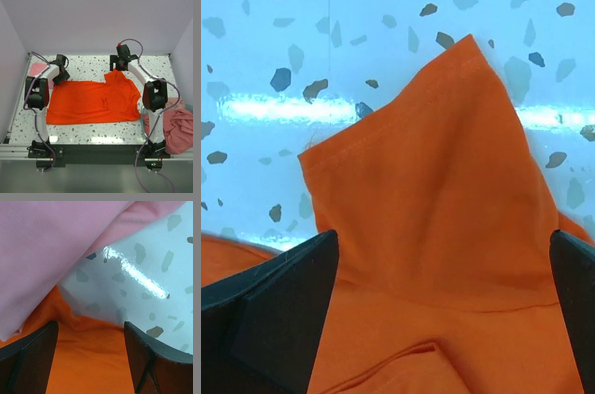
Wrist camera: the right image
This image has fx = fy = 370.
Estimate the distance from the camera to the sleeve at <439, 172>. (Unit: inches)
9.0 inches
